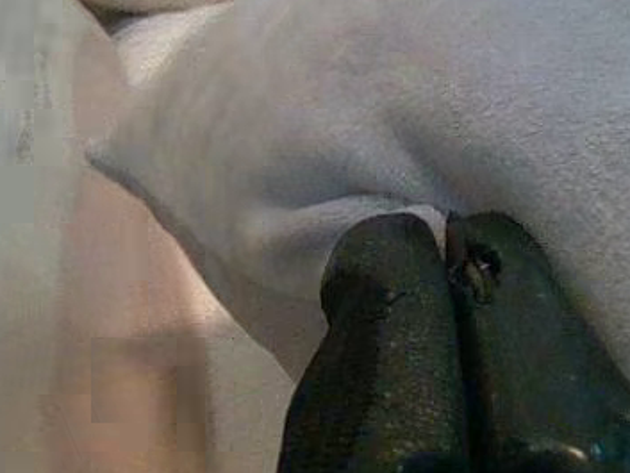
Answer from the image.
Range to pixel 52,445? 0.333m.
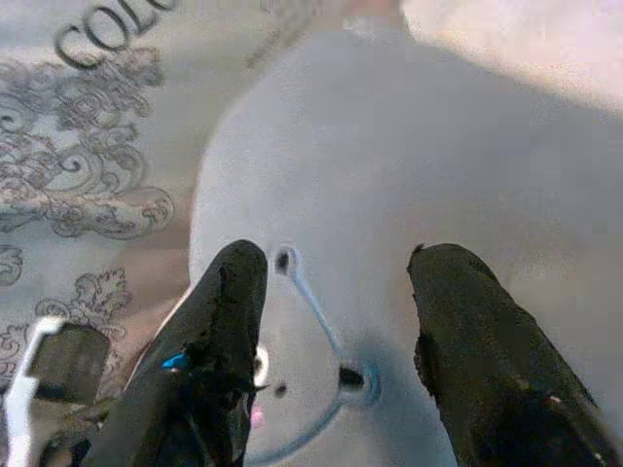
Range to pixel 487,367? 0.063m.
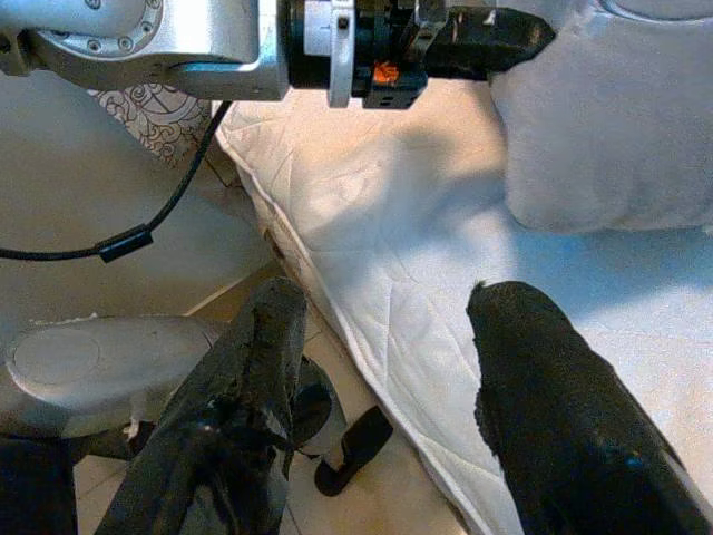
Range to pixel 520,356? 0.077m.
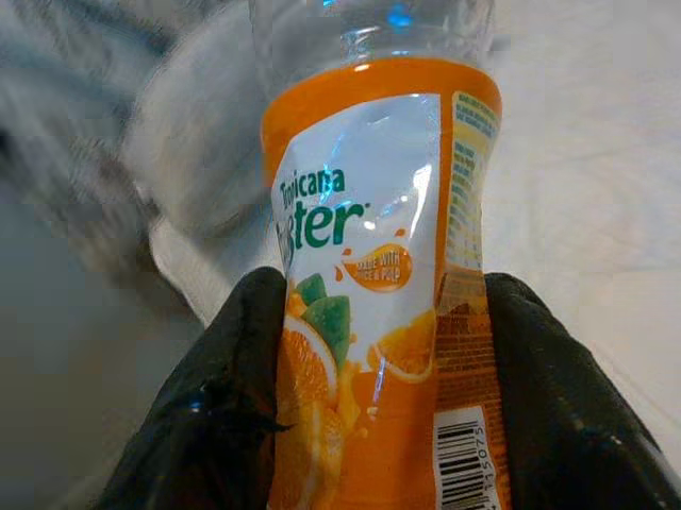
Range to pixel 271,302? 0.084m.
